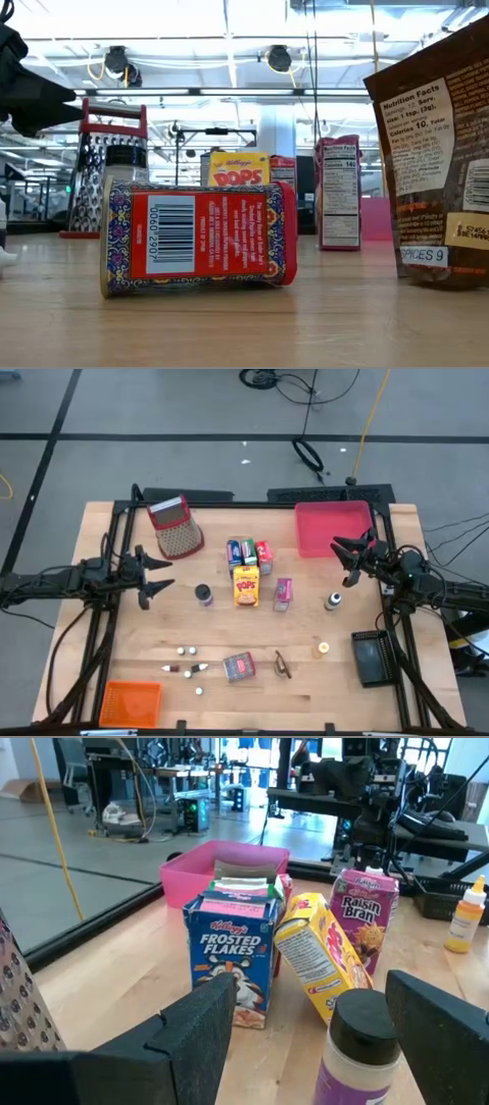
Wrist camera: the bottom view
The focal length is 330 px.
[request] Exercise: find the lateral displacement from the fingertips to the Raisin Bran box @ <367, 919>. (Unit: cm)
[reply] Looks like 9.7 centimetres to the right.
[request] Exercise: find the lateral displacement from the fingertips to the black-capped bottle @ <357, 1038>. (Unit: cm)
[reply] Looks like 3.2 centimetres to the right.
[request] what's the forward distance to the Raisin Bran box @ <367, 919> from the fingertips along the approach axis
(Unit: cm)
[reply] Still 28.1 centimetres.
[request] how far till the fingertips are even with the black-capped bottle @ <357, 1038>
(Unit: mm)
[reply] About 50 millimetres.
